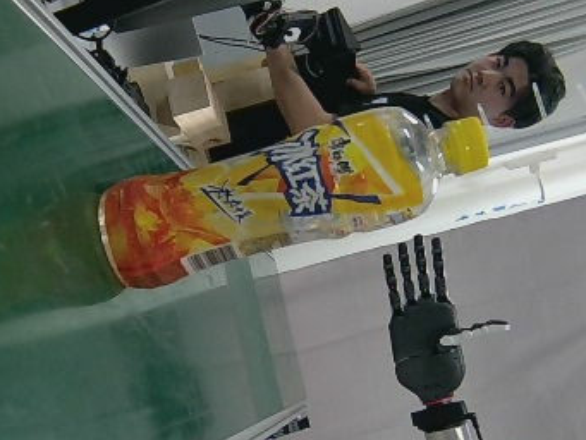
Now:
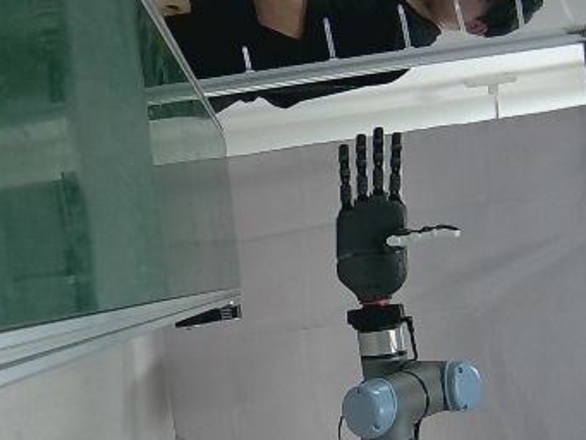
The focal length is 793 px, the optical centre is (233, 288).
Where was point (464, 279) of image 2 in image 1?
[526, 366]
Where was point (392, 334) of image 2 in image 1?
[458, 431]
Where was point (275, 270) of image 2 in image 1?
[338, 376]
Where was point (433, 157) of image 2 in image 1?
[477, 253]
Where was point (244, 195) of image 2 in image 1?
[300, 307]
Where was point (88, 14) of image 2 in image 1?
hidden
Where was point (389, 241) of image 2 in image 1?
[442, 341]
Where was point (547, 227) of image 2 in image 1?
out of view
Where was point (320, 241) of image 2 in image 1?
[378, 343]
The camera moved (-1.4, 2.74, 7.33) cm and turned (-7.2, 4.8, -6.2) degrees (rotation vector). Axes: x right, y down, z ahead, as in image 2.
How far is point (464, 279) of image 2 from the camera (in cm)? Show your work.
In image 1: (526, 366)
Lens distortion: small
Without the rotation = (526, 366) rotated by (7.2, -4.8, 6.2) degrees = (447, 292)
Disparity in x = 447 - 464 = -17 px
Pixels from centre = 447 - 233 = 214 px
Depth = (focal length × move right - pixels from centre × move ahead) / disparity = (793 × (-1.4) - 214 × 7.33) / (-17) = (-1110.2 - 1568.62) / (-17) = -2678.82 / (-17) = 157.6 cm
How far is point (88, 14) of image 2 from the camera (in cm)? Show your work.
In image 1: hidden, so can't triangulate
Depth ≈ 45.9 cm
